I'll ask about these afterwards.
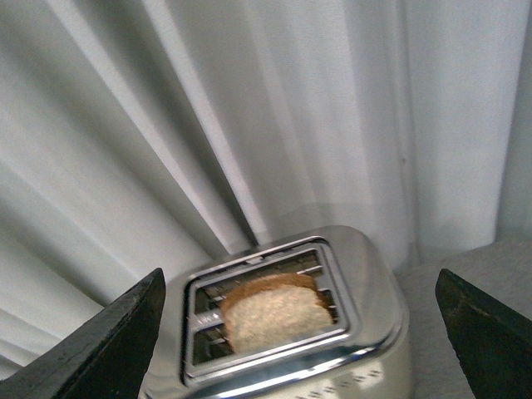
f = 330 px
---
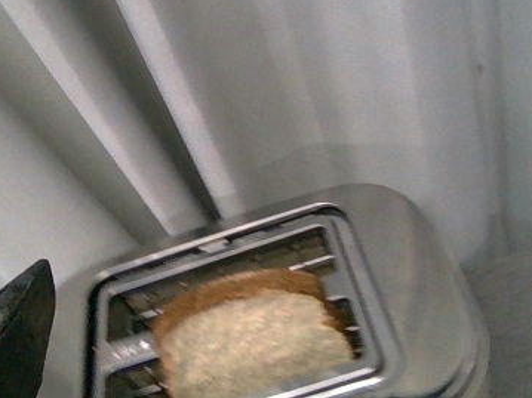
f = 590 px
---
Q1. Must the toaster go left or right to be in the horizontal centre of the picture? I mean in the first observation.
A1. left

